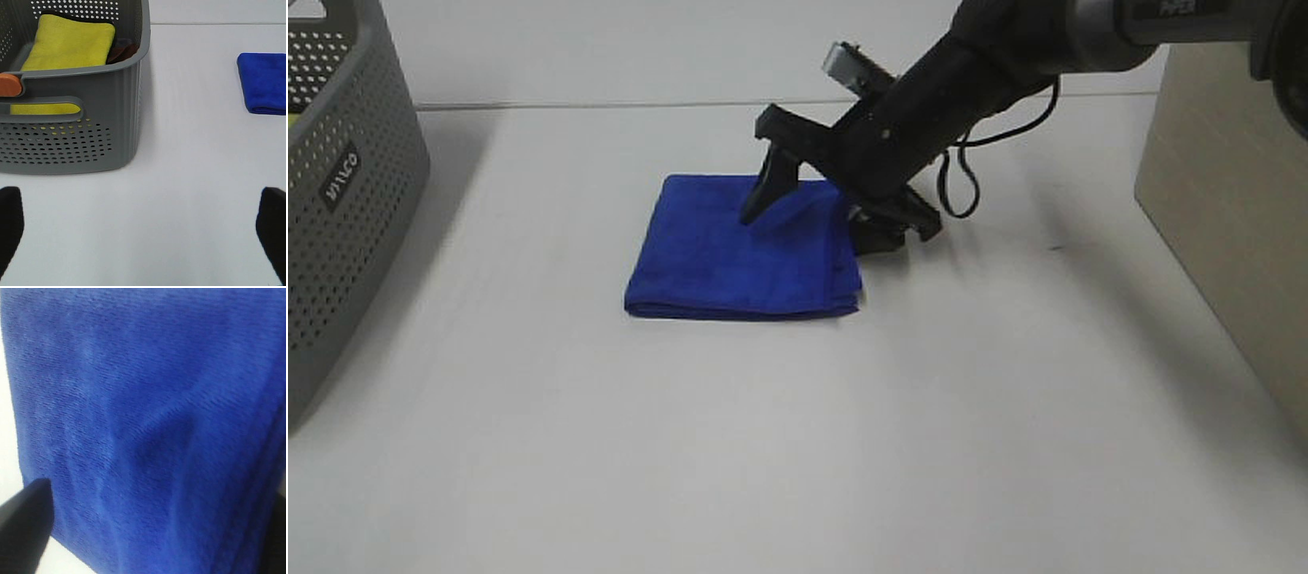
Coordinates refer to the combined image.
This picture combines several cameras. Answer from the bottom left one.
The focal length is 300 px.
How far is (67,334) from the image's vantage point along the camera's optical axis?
5.02 inches

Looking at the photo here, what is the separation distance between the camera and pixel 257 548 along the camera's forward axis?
102mm

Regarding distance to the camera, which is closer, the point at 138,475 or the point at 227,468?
the point at 227,468

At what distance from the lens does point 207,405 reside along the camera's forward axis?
0.288ft

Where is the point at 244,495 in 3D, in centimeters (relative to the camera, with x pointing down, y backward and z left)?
(1.9, -8.9, -3.0)

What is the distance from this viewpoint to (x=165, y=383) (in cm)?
10.3

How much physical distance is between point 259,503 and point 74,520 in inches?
3.59

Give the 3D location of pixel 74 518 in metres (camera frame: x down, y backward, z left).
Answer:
(0.043, -0.150, 0.034)

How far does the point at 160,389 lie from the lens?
105mm

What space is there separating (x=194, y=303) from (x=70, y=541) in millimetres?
131

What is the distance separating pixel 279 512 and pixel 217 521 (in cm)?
1.8

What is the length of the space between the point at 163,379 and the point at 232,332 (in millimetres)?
30

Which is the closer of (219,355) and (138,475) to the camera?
(219,355)

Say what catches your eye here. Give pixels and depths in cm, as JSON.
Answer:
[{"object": "towel", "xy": [147, 407], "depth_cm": 10.9}]

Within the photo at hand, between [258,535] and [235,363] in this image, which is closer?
[235,363]

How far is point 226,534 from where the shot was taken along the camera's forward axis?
95mm

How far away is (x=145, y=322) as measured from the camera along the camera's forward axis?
10.3cm

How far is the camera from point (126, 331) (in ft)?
0.35
